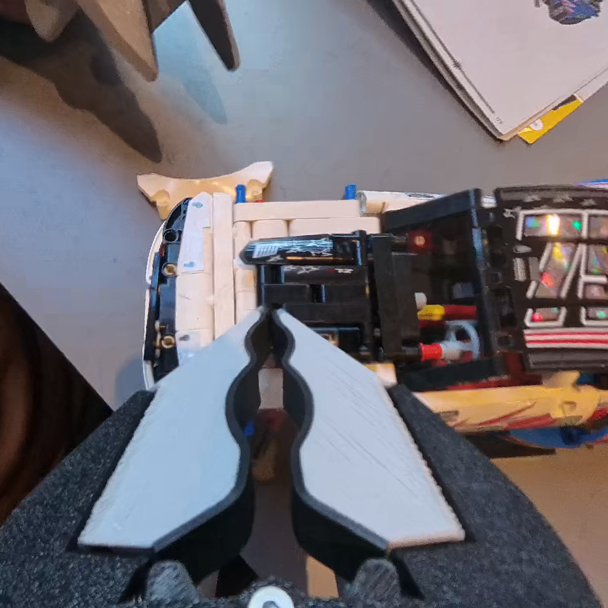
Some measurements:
depth of the spot at pixel x=185, y=194
Roughly is fine.
=> 21 cm
depth of the spot at pixel x=403, y=422
Roughly is fine.
=> 9 cm
depth of the spot at pixel x=460, y=198
Roughly is fine.
=> 17 cm
